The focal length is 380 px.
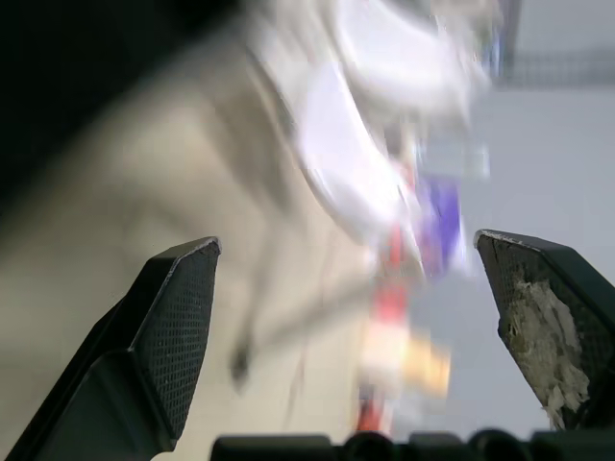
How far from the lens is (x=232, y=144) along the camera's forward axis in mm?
212

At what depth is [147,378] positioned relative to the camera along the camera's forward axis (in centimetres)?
6.4

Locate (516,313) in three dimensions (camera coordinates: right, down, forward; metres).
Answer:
(0.047, 0.018, 0.083)

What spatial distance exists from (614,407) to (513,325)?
0.024 meters

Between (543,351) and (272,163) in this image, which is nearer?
(543,351)

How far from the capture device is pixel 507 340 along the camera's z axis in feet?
0.282

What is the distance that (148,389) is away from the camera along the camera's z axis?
0.064 m

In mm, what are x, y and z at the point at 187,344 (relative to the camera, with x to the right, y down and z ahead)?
(-25, 24, 79)

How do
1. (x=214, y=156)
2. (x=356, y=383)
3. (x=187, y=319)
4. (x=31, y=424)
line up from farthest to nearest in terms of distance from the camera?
(x=356, y=383)
(x=214, y=156)
(x=187, y=319)
(x=31, y=424)

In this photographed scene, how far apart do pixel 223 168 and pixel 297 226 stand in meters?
0.113

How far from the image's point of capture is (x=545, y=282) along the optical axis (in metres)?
0.072

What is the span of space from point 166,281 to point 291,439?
0.037m

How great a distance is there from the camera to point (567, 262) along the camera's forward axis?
7.2cm

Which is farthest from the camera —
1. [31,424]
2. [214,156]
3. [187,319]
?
[214,156]

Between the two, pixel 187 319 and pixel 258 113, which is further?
pixel 258 113

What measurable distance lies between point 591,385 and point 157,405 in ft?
0.245

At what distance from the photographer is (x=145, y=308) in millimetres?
66

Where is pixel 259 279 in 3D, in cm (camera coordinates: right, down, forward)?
(-3.4, 3.4, 26.5)

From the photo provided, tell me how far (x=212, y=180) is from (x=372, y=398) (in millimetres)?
453

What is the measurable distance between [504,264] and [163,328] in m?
0.077

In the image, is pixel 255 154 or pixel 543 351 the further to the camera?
pixel 255 154

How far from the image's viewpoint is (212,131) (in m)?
0.193

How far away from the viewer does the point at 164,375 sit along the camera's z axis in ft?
0.225
